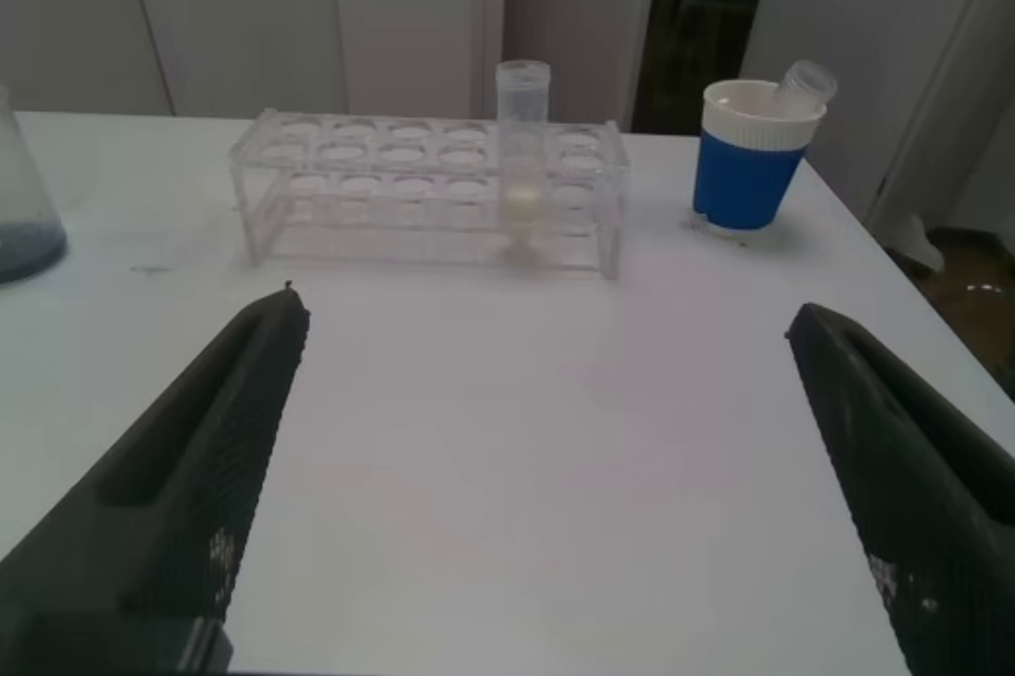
Can you estimate how long the blue-sleeved paper cup is?
A) 27 cm
B) 7 cm
C) 17 cm
D) 11 cm
D)
What's the z-distance of the blue-sleeved paper cup from the camera?
A) 40 cm
B) 25 cm
C) 15 cm
A)
Tell me the width of the blue-sleeved paper cup in the real world.
A) 7 cm
B) 10 cm
A)
